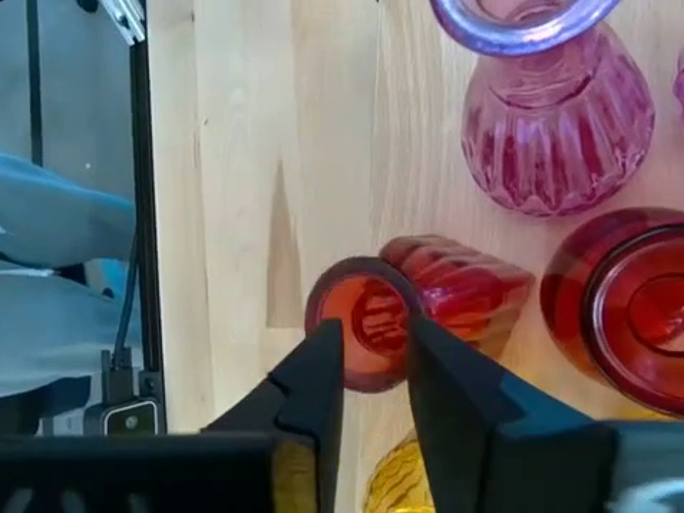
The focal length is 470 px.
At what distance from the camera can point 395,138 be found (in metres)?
0.240

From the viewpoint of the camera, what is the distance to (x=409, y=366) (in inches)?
3.83

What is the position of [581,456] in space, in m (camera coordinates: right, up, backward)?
(0.022, -0.018, -0.042)

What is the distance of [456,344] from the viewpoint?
0.088m

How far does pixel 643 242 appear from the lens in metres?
0.107

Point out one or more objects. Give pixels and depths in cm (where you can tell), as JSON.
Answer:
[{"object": "larger red vase", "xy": [668, 313], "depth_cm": 11.0}, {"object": "pink vase", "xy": [549, 119]}, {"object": "small red vase", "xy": [415, 303], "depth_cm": 11.8}]

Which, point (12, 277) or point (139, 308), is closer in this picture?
point (139, 308)

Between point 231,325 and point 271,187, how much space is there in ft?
0.347

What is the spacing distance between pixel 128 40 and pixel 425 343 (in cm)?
41.5

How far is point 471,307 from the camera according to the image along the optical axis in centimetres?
14.6

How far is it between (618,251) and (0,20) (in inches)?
99.95

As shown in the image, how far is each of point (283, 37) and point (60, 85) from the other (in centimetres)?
178.7

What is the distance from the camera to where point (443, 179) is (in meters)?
0.229

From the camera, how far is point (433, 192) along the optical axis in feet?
0.759

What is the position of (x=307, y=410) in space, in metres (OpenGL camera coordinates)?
(-0.005, -0.021, -0.063)

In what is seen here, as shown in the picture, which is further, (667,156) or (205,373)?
(205,373)

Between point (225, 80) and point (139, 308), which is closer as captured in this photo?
point (225, 80)

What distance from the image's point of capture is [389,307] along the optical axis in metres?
0.121
